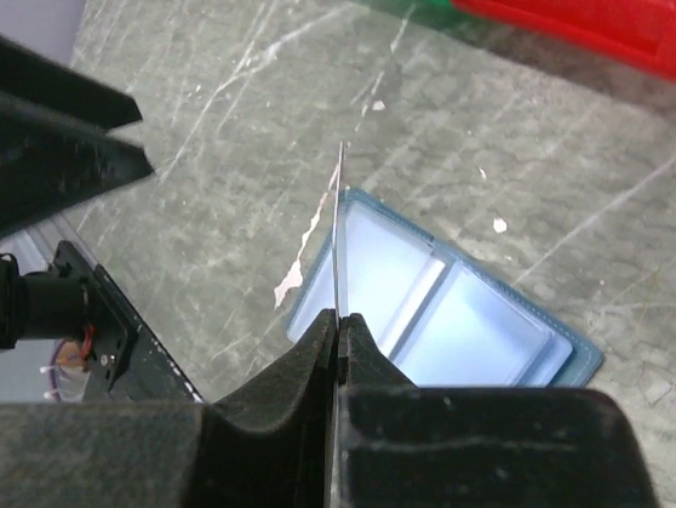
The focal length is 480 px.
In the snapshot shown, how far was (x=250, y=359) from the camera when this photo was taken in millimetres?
348

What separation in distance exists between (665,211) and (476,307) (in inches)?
3.54

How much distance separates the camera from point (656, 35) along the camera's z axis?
17.0 cm

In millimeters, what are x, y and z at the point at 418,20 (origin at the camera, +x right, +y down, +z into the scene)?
(48, -140, 285)

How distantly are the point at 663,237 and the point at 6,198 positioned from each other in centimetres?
26.9

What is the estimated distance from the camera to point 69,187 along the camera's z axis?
0.679 ft

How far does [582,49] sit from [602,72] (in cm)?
1.6

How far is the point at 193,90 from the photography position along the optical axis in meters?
0.434

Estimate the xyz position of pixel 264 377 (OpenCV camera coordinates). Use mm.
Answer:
(-14, 24, 94)

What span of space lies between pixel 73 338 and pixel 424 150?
1.365 ft

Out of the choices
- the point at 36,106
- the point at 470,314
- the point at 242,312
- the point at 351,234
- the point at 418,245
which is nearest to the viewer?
the point at 36,106

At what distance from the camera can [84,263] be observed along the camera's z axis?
52.7 cm

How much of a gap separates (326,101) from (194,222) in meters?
0.162

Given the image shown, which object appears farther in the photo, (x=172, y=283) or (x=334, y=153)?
(x=172, y=283)

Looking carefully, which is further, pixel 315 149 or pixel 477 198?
pixel 315 149

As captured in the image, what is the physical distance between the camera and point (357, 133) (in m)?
0.305

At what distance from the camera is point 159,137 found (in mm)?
463

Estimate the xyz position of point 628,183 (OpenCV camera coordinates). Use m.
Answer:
(0.128, -0.031, 0.203)

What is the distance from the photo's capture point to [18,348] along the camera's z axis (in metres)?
0.638

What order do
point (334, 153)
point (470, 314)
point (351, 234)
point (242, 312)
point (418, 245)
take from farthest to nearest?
point (242, 312) → point (334, 153) → point (351, 234) → point (418, 245) → point (470, 314)

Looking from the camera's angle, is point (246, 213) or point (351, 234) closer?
point (351, 234)

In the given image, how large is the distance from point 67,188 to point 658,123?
0.834 ft

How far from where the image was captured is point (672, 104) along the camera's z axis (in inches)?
7.68
